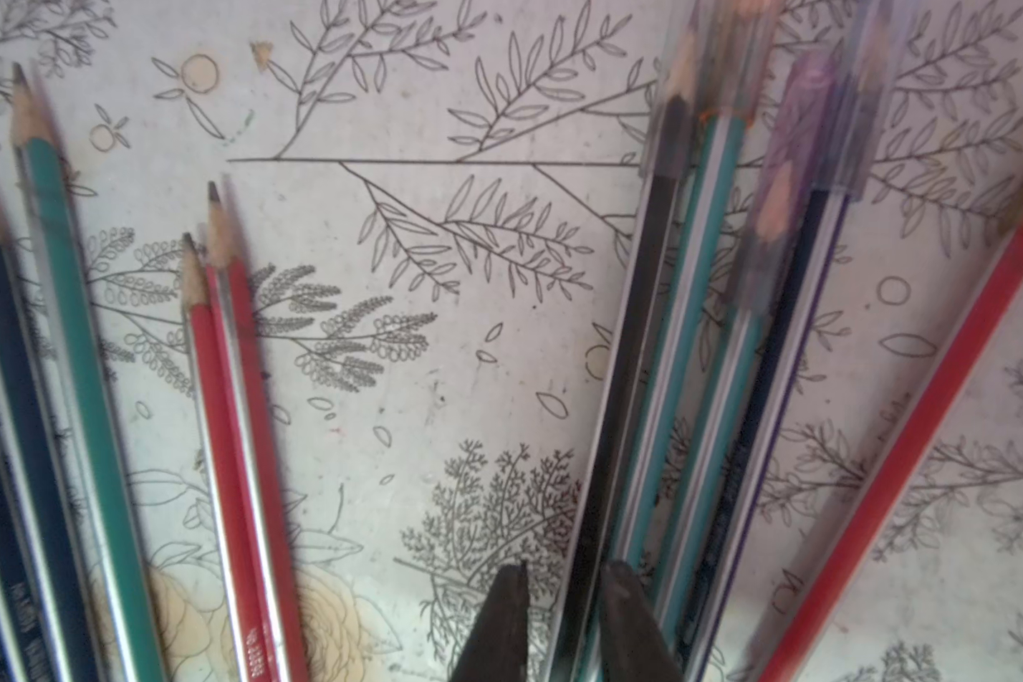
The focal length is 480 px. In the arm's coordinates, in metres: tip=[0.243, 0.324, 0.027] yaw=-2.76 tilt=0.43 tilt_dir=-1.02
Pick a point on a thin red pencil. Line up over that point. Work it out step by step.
Thin red pencil: at (228, 278)
Where the gripper would land: (568, 567)
Gap right in the picture ≈ -0.073 m
Gap up in the picture ≈ 0.059 m
Picture right, in the arm's axes = (cos(yaw), sin(yaw)) = (cos(-2.76), sin(-2.76)) = (-0.928, -0.372)
Picture up, in the arm's axes = (-sin(yaw), cos(yaw)) = (0.372, -0.928)
Move = gap right × picture right + gap up × picture up = -0.073 × (-0.928, -0.372) + 0.059 × (0.372, -0.928) = (0.090, -0.028) m
New position = tip + move = (0.243, 0.324) + (0.090, -0.028) = (0.333, 0.296) m
Length of the move = √(0.090² + (-0.028)²) = 0.094 m
Lined up before the move (within 0.02 m)? 0.094 ≥ 0.02, so no
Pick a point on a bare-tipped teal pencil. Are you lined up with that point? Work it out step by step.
Bare-tipped teal pencil: at (32, 137)
Where the gripper would land: (568, 567)
Gap right in the picture ≈ -0.118 m
Gap up in the picture ≈ 0.087 m
Picture right, in the arm's axes = (cos(yaw), sin(yaw)) = (cos(-2.76), sin(-2.76)) = (-0.928, -0.372)
Picture up, in the arm's axes = (-sin(yaw), cos(yaw)) = (0.372, -0.928)
Move = gap right × picture right + gap up × picture up = -0.118 × (-0.928, -0.372) + 0.087 × (0.372, -0.928) = (0.142, -0.037) m
New position = tip + move = (0.243, 0.324) + (0.142, -0.037) = (0.385, 0.287) m
Length of the move = √(0.142² + (-0.037)²) = 0.147 m
Lined up (within 0.02 m)? 0.147 ≥ 0.02, so no
